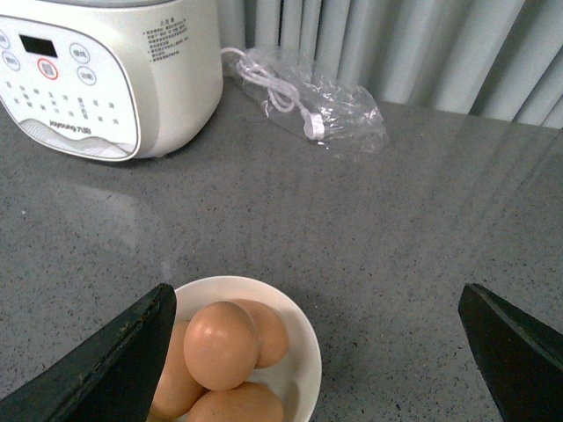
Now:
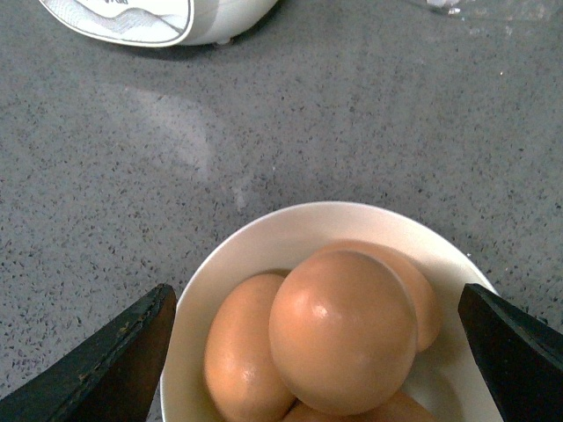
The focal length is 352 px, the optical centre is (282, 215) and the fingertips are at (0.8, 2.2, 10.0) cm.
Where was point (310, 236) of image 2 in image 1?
[212, 297]
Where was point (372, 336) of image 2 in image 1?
[233, 343]
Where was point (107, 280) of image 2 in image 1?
[67, 334]
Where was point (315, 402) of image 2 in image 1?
[208, 384]
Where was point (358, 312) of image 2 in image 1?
[225, 331]
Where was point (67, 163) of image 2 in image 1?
[31, 247]
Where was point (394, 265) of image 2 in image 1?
[256, 311]
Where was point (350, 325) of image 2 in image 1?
[221, 337]
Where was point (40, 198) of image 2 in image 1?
[8, 275]
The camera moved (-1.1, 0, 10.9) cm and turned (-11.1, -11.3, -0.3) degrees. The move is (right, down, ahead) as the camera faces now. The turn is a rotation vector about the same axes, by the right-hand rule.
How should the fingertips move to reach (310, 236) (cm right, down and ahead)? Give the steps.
Match in image 1: (212, 297)
Lens distortion: small
Corrected for the turn = (212, 297) rotated by (11.1, 11.3, 0.3) degrees = (283, 226)
Disparity in x = 283 - 310 = -27 px
Pixels from centre = 283 - 282 = 1 px
Depth = (focal length * move right - pixels from centre * move ahead) / disparity = (352 * (-1.1) - 1 * 10.9) / (-27) = (-387.2 - 10.9) / (-27) = -398.1 / (-27) = 14.7 cm
Right of the camera = (x - centre x) * depth / focal length = (310 - 282) * 14.7 / 352 = 1.2 cm
Down from the camera = (y - centre y) * depth / focal length = (236 - 215) * 14.7 / 352 = 0.9 cm
From the fingertips = (right, down, depth) - fingertips = (1.2, 0.9, 14.7) - (0.8, 2.2, 10.0) = (0.4, -1.3, 4.7) cm
Between the fingers? no
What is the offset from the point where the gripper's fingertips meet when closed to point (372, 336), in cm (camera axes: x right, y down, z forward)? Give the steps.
Match in image 1: (233, 343)
Lens distortion: small
Corrected for the turn = (233, 343) rotated by (11.1, 11.3, 0.3) degrees = (303, 269)
Disparity in x = 303 - 372 = -69 px
Pixels from centre = 303 - 282 = 21 px
Depth = (focal length * move right - pixels from centre * move ahead) / disparity = (352 * (-1.1) - 21 * 10.9) / (-69) = (-387.2 - 228.9) / (-69) = -616.1 / (-69) = 8.9 cm
Right of the camera = (x - centre x) * depth / focal length = (372 - 282) * 8.9 / 352 = 2.3 cm
Down from the camera = (y - centre y) * depth / focal length = (336 - 215) * 8.9 / 352 = 3.1 cm
From the fingertips = (right, down, depth) - fingertips = (2.3, 3.1, 8.9) - (0.8, 2.2, 10.0) = (1.5, 0.9, -1.1) cm
Between the fingers? yes
